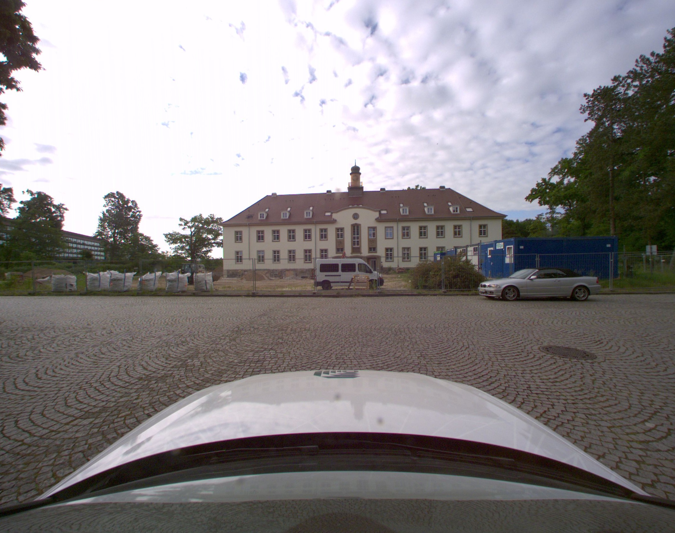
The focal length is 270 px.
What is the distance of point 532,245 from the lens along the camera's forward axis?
17383 millimetres

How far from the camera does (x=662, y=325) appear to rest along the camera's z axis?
21.7 feet

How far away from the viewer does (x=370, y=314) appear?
8548 mm

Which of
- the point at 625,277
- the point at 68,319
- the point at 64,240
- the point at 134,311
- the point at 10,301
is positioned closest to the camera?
the point at 68,319

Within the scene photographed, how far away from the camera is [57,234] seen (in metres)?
67.1

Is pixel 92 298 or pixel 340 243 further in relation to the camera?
pixel 340 243

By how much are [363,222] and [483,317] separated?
1665 inches

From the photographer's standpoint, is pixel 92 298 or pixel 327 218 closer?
pixel 92 298

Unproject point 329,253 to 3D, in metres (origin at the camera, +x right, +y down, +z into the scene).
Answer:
(-1.58, -2.32, 49.53)

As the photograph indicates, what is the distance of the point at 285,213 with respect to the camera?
168 feet

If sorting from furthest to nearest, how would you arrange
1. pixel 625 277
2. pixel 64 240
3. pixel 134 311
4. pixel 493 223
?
pixel 64 240, pixel 493 223, pixel 625 277, pixel 134 311

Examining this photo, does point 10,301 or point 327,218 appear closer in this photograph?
point 10,301

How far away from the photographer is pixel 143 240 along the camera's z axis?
234 ft

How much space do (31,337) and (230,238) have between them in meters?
47.0

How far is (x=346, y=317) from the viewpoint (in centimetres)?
795

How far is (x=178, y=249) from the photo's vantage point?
244 ft

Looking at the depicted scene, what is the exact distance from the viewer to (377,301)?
38.0 feet

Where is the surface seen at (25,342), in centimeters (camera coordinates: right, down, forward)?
(-700, 168, 599)

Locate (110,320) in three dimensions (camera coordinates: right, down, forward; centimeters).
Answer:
(-693, 163, 820)

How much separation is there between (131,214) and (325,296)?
278 feet

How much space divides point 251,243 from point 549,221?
61790 millimetres

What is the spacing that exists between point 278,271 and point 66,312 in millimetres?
40475

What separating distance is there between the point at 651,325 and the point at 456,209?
45742mm
